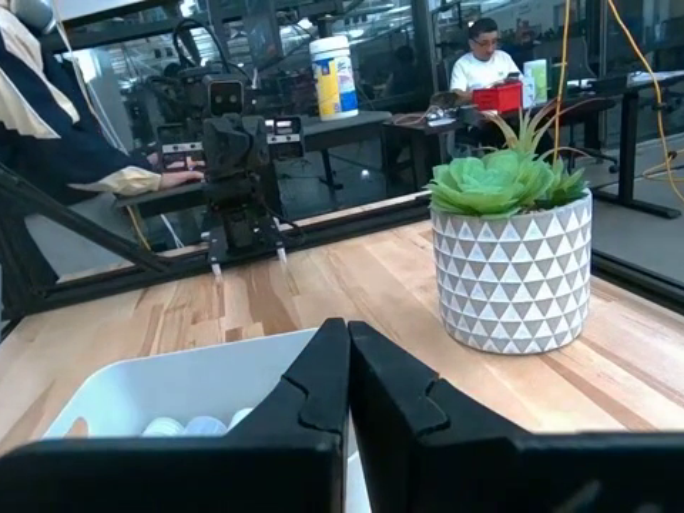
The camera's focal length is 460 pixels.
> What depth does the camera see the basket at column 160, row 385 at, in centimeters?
Roughly 34.8 centimeters.
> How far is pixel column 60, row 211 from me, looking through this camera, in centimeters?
Roughly 68.2 centimeters.
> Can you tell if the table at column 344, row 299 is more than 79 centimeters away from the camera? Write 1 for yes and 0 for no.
0
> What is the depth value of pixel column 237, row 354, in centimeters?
Roughly 34.5 centimeters.
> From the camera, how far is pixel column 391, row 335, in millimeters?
Roughly 480 millimeters.
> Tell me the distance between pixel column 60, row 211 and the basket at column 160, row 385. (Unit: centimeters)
Roughly 47.9 centimeters.
